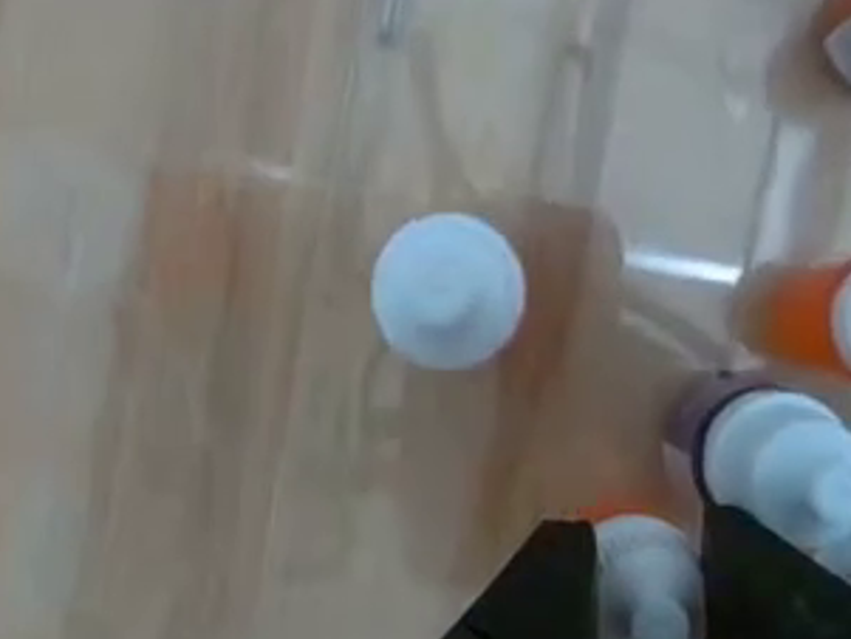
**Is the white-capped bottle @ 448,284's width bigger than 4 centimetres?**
No

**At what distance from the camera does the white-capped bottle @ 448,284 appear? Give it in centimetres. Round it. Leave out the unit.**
9

